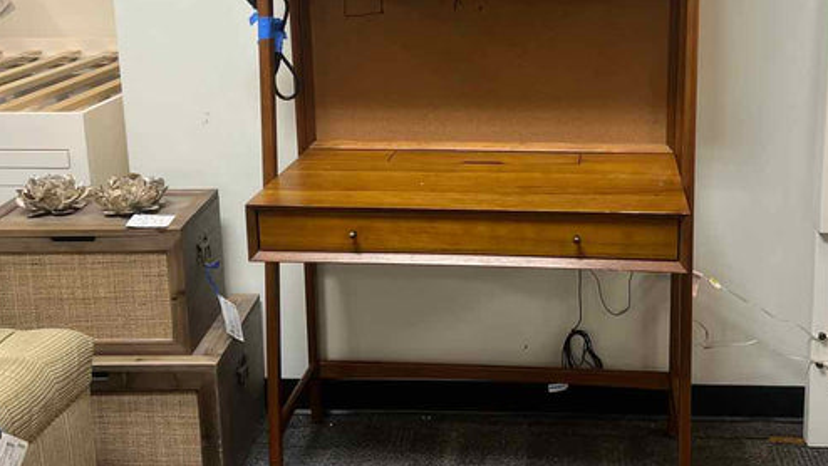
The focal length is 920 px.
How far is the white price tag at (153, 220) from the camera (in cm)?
200.4
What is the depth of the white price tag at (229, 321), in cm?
205.3
